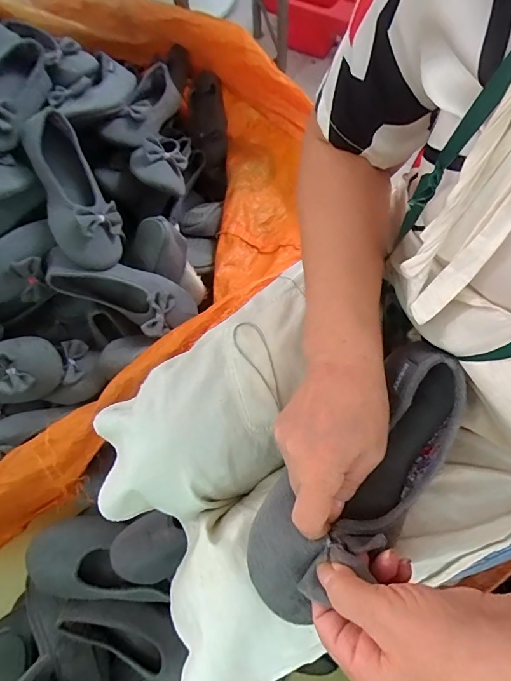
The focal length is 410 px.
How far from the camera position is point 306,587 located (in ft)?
0.904

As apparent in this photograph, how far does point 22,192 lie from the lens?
62.2 cm

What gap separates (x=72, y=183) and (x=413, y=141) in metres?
0.500

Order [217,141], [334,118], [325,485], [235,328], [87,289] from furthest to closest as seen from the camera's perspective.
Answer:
[217,141] > [87,289] > [235,328] > [334,118] > [325,485]

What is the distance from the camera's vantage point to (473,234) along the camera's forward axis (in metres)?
0.214

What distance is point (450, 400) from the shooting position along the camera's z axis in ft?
1.113

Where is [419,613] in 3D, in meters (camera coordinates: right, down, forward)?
(0.087, 0.145, 0.216)

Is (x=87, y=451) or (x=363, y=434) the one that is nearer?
(x=363, y=434)

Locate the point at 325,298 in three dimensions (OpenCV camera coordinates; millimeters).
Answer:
(54, -32, 316)

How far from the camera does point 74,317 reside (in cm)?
72.6

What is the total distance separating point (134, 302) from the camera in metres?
0.658

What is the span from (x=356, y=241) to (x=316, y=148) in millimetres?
86

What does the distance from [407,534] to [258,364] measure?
7.10 inches

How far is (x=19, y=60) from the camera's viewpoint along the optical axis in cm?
73.2

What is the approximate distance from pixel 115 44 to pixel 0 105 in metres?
0.586

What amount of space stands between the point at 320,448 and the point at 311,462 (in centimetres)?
1.1

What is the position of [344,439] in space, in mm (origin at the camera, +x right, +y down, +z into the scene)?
(59, 66, 271)

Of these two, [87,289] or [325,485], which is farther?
[87,289]

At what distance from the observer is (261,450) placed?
1.197 ft

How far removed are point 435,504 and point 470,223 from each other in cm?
22.8

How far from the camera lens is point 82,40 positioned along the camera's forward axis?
1.091 metres

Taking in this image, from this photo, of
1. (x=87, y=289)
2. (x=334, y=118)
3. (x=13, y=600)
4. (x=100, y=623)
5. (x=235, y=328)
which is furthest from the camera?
(x=13, y=600)

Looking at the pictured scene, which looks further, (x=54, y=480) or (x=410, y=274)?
(x=54, y=480)
